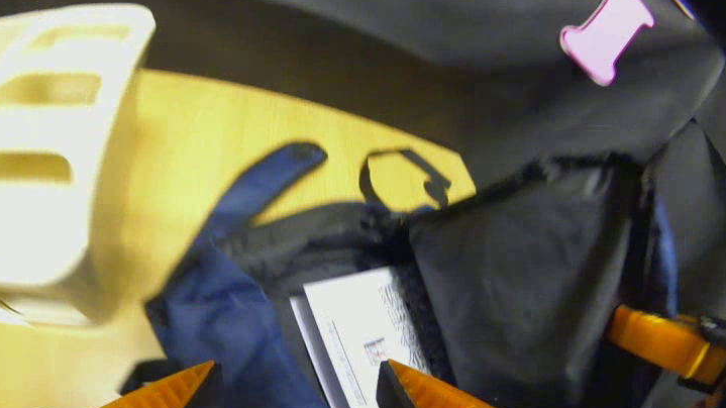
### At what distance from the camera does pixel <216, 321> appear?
19.8 centimetres.

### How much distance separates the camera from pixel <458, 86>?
49.0 centimetres.

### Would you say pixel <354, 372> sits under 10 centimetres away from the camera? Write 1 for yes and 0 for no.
0

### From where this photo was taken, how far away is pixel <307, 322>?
24.3 centimetres.

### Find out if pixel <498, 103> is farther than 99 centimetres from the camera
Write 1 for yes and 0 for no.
0

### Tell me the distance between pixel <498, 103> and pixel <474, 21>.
19.6 centimetres.

